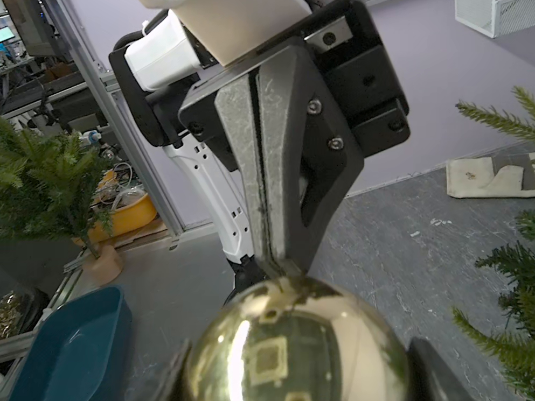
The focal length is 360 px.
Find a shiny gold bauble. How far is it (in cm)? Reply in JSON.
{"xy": [297, 400], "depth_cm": 6.7}
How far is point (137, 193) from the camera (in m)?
0.900
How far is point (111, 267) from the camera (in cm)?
84.7
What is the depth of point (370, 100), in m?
0.154
